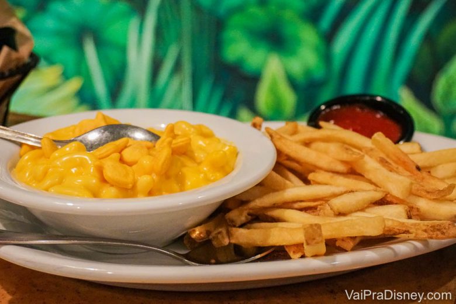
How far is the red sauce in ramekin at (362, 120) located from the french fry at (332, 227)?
~6.6 in
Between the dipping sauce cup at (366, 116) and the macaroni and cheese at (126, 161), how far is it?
Looks like 7.9 in.
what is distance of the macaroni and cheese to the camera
Somewhere near 14.0 in.
